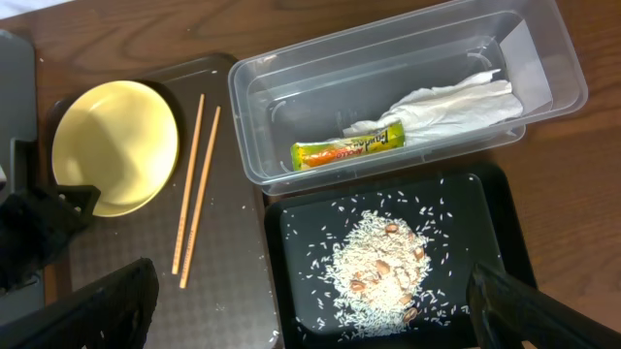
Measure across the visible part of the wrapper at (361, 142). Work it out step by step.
Actual size ≈ 13.2 cm
Endpoints: (292, 158), (404, 133)
Size in pixels = √((404 - 292)² + (158 - 133)²) = 115 px
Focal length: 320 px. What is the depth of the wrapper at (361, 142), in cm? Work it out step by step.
Depth = focal length · actual size / size in pixels = 320 · 13.2 / 115 = 36.7 cm
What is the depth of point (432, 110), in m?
0.362
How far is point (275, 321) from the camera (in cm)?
37.6
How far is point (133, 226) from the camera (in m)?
0.420
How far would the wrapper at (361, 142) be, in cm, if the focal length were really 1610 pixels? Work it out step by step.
Depth = focal length · actual size / size in pixels = 1610 · 13.2 / 115 = 184.8 cm
